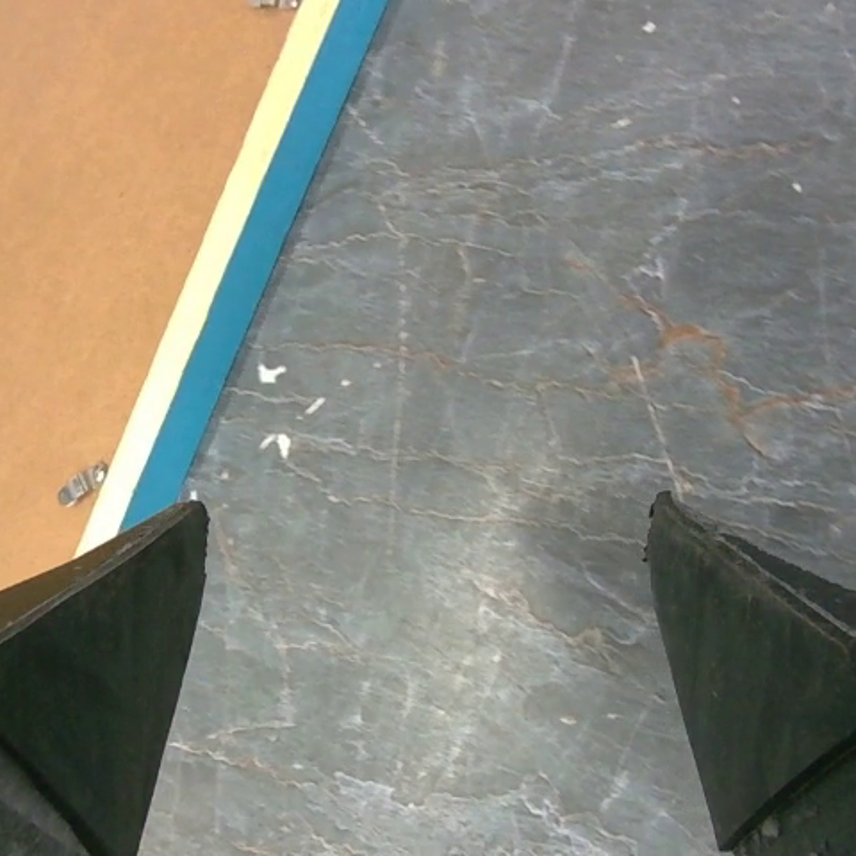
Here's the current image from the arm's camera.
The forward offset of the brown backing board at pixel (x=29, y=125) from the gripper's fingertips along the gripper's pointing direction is 229 millimetres.
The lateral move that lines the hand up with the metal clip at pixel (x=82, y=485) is 132 millimetres left.
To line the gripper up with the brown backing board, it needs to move 173 millimetres left.
